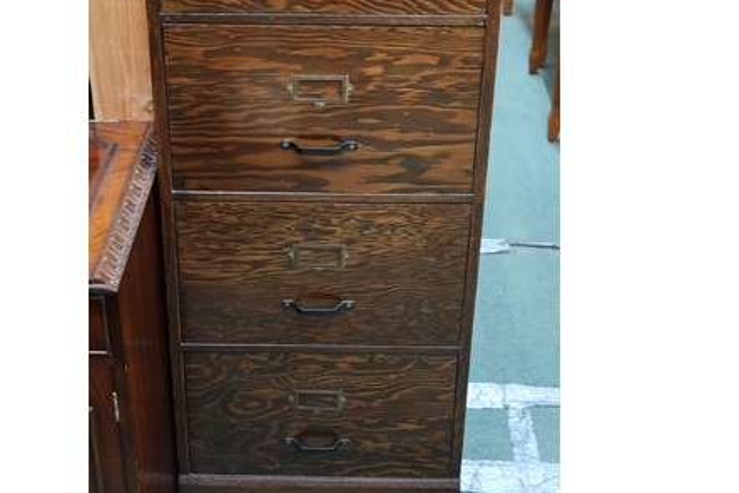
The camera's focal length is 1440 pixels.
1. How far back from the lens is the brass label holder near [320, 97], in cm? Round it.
Approx. 200 centimetres
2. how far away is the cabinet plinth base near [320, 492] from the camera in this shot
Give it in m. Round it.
Approx. 2.31 metres
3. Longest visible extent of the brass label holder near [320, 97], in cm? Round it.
Approx. 9 centimetres
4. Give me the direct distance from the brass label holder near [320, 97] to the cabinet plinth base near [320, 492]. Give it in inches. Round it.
Approx. 28 inches
